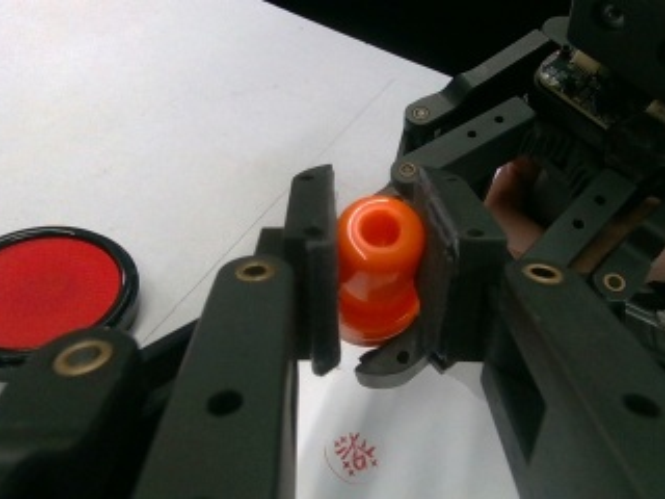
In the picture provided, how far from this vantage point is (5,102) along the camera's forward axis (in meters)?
0.270

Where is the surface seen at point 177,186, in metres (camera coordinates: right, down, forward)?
(-0.086, -0.036, 0.254)

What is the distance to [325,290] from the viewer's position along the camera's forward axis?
0.086m

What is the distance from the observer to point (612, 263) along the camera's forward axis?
0.365 feet

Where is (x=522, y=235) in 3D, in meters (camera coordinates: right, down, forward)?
(0.072, -0.005, 0.168)

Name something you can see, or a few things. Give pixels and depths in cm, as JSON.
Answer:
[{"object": "orange stamp", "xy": [377, 273], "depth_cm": 9.9}]

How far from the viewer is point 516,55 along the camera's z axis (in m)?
0.138

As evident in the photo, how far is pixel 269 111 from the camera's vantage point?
13.11 inches

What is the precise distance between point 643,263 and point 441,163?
0.058 m

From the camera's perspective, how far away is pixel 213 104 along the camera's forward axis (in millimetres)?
321

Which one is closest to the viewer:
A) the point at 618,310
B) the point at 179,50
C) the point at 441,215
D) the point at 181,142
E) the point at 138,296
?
the point at 441,215

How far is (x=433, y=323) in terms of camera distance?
0.093 meters

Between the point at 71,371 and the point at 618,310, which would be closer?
the point at 71,371

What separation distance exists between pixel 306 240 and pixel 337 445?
0.386 ft

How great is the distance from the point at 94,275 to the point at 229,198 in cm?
9.0

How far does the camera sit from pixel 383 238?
0.101 metres

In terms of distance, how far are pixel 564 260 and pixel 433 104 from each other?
0.203ft

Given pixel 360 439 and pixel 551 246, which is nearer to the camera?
pixel 551 246
